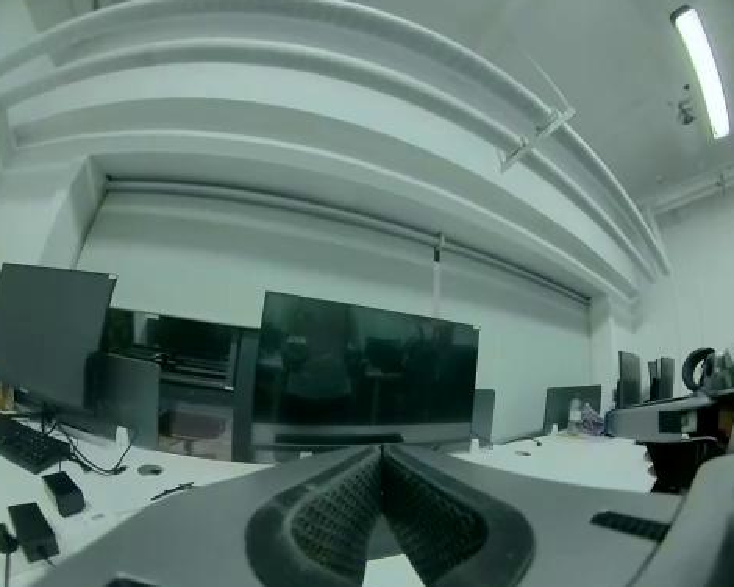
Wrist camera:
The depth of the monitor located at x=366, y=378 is 56 cm.
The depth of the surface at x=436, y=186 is 119 cm.
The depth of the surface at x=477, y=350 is 69 cm.
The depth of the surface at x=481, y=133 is 90 cm.
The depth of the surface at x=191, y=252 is 92 cm.
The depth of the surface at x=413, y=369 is 61 cm.
